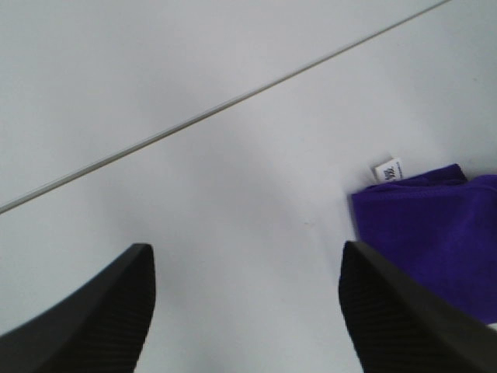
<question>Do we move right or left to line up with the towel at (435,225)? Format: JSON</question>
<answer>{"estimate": "right"}</answer>
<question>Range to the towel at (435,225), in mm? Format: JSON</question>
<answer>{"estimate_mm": 334}</answer>
